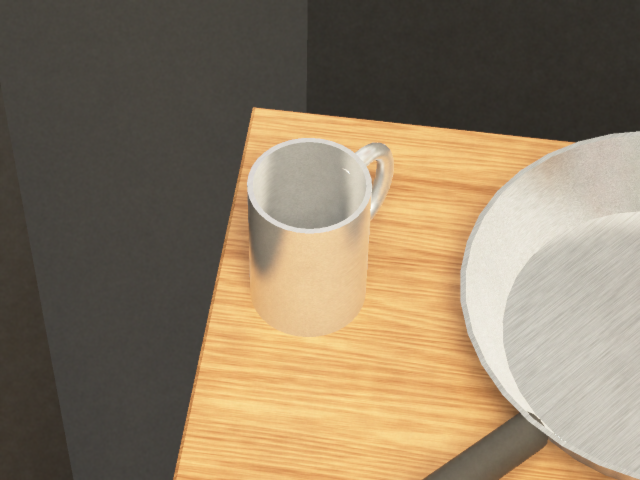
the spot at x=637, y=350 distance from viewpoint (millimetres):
987
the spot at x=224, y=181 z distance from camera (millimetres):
2263
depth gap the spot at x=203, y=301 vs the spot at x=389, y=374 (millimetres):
1165
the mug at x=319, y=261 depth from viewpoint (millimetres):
941
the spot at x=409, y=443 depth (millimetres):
952
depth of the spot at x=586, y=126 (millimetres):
1566
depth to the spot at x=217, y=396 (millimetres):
969
